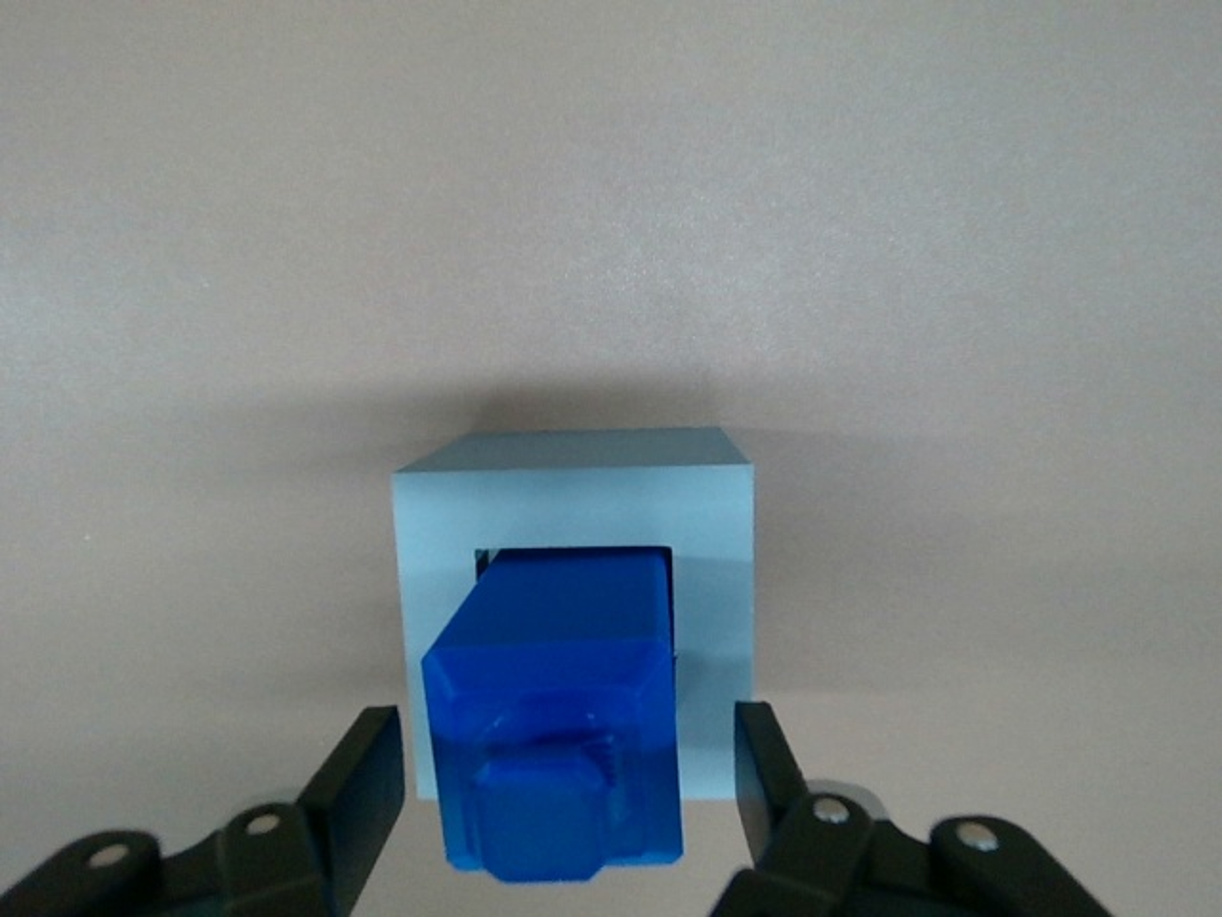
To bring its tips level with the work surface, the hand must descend 0.11m.
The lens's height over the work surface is 0.26m.
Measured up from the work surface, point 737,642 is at 0.08m.
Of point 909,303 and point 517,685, point 517,685 is higher.
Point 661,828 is 0.14m above the work surface.
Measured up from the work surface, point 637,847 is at 0.14m.
